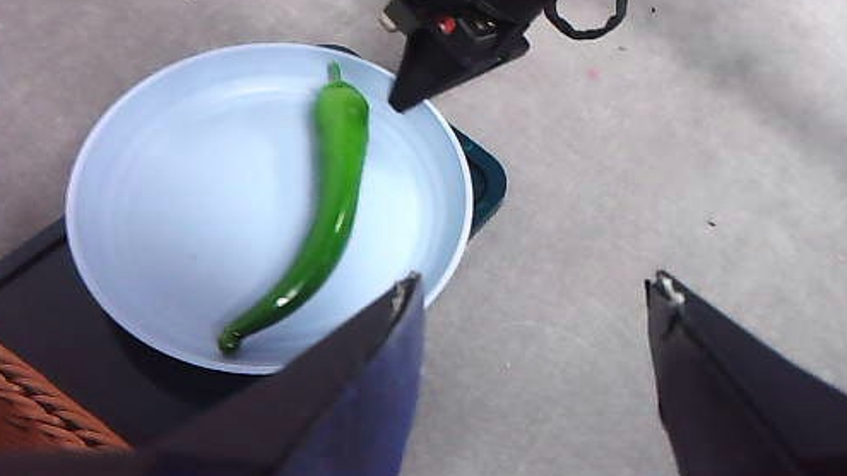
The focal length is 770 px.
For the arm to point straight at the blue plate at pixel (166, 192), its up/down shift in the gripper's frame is 3.9 inches down.
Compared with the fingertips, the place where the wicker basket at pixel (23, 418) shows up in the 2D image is lower.
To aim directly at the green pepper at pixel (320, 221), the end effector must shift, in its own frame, down.
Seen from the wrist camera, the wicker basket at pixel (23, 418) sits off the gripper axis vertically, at 5.3 inches down.
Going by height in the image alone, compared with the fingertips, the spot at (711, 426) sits lower.
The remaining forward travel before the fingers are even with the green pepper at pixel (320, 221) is 10.1 inches.
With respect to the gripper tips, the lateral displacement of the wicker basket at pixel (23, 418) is 7.9 inches to the left.
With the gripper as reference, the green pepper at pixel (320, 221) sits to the left.
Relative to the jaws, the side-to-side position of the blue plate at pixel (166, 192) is 7.8 inches to the left.
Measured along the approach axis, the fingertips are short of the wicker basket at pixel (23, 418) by 5.1 inches.
